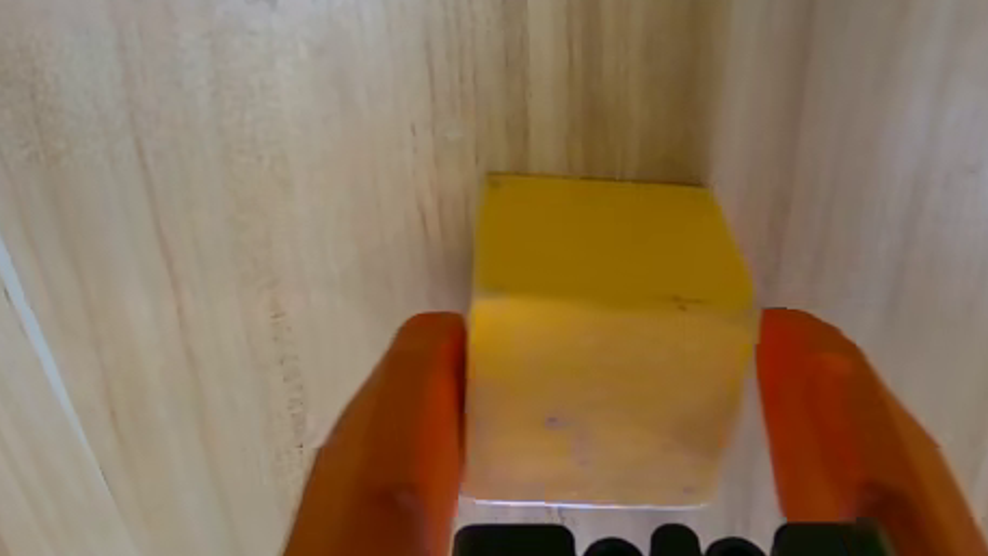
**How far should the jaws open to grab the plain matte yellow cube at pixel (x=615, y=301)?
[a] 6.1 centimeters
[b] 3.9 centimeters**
[b]

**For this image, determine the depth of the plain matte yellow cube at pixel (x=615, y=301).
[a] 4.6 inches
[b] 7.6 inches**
[a]

